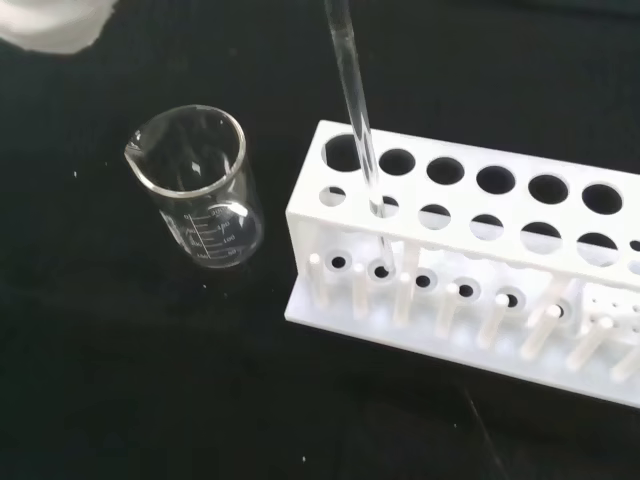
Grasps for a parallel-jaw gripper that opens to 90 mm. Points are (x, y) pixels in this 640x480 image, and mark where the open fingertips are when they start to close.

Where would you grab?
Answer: [[129, 202], [264, 152]]

